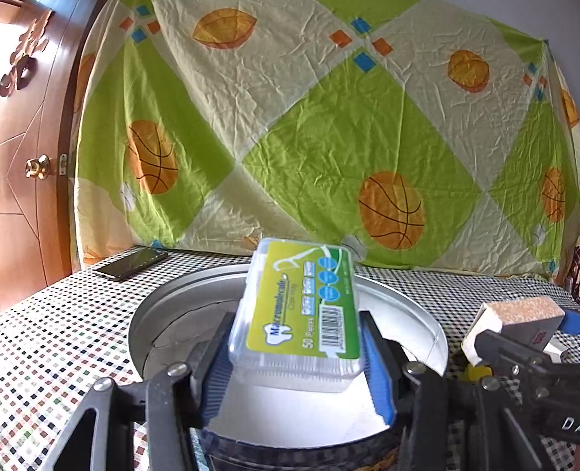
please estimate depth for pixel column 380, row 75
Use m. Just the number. 0.447
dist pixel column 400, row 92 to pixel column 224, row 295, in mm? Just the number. 503
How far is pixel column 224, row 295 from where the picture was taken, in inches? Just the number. 12.7
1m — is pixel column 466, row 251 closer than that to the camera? Yes.
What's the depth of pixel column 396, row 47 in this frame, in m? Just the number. 0.430
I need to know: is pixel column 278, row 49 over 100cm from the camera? No.
